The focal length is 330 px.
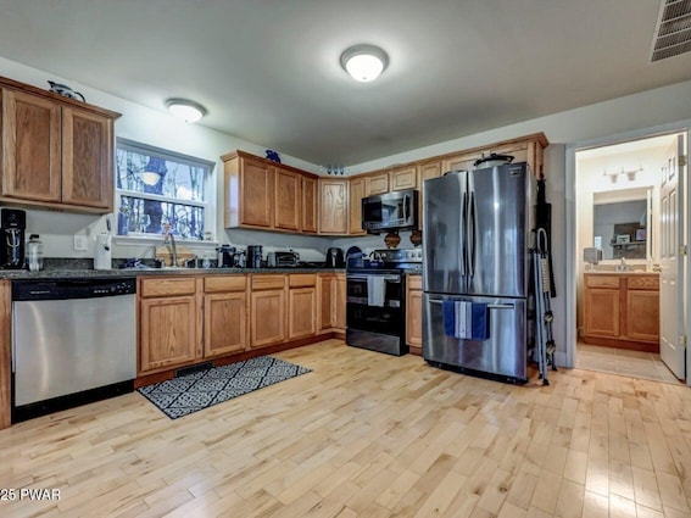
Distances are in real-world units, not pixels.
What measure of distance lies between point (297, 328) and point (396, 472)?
98.7 inches

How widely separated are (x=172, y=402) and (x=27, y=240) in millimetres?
1711

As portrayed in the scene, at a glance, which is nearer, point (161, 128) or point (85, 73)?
point (85, 73)

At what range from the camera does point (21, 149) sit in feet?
8.08

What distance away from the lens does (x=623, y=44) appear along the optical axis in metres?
2.19

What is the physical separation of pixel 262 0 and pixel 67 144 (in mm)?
1921

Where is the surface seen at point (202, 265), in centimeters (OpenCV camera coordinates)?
(-157, 7, 373)

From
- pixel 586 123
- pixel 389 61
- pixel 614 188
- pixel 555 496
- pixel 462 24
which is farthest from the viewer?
pixel 614 188

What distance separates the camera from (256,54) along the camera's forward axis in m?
2.41

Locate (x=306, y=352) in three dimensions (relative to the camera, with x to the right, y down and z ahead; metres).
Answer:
(-0.43, 1.06, 3.73)

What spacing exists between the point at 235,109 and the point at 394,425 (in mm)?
3139

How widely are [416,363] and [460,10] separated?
9.37ft

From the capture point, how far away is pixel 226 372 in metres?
3.08

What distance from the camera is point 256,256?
416cm

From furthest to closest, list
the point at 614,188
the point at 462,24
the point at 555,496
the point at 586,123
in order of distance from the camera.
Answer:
the point at 614,188, the point at 586,123, the point at 462,24, the point at 555,496

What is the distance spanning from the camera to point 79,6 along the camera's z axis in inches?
80.2

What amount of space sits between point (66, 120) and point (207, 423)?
8.27ft

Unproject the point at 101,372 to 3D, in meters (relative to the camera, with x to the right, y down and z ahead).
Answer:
(-1.76, 0.82, 2.48)

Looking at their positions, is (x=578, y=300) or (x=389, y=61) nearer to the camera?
(x=389, y=61)

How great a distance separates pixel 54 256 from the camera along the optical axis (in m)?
2.82

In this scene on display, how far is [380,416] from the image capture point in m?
2.15

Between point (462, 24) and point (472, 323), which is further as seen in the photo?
point (472, 323)

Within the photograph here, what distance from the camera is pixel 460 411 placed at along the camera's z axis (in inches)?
86.0
